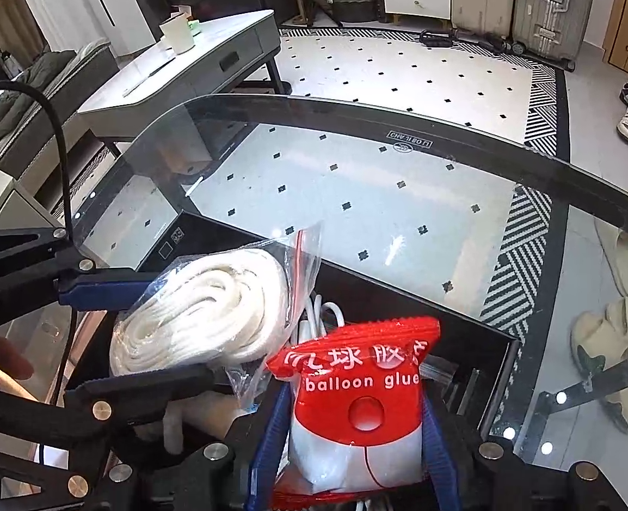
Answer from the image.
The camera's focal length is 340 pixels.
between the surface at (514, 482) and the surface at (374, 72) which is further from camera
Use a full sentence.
Given the surface at (514, 482) and the surface at (374, 72), the farther one from the lens is the surface at (374, 72).
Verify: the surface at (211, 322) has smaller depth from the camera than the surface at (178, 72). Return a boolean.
true
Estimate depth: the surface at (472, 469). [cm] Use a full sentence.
In this image, the depth of the surface at (472, 469) is roughly 6.4 centimeters.
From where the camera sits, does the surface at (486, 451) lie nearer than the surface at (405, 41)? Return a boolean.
true
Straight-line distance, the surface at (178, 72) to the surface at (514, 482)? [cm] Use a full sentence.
Between the surface at (178, 72) and the surface at (514, 482), the distance is 98.5 centimeters.
